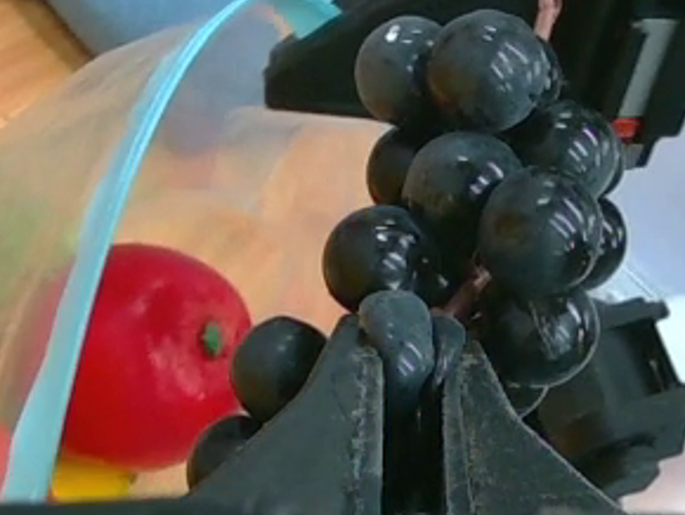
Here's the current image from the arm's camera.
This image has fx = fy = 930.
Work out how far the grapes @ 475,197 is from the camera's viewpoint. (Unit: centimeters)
14.6 centimetres
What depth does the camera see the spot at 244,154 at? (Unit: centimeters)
29.4 centimetres
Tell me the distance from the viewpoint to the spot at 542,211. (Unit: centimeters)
13.6 centimetres
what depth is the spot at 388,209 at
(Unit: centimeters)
15.0 centimetres
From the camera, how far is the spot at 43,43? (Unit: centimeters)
53.8 centimetres
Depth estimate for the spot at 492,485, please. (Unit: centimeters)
8.6 centimetres
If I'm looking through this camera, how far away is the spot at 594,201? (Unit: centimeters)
14.2 centimetres
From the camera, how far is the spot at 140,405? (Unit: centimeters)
29.0 centimetres
